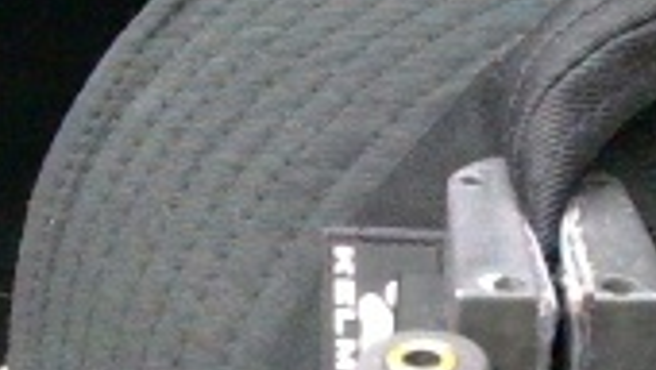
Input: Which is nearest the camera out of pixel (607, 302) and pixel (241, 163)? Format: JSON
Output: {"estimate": "pixel (607, 302)"}
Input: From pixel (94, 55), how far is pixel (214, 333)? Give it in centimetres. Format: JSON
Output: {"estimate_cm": 111.5}
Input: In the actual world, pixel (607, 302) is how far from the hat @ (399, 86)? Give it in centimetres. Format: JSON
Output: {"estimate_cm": 7.3}
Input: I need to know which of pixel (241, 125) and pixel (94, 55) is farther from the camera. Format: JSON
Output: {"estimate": "pixel (94, 55)"}
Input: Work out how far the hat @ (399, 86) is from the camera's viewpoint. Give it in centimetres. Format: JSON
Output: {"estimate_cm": 14.1}
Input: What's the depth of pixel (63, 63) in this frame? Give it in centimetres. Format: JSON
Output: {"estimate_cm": 118.5}
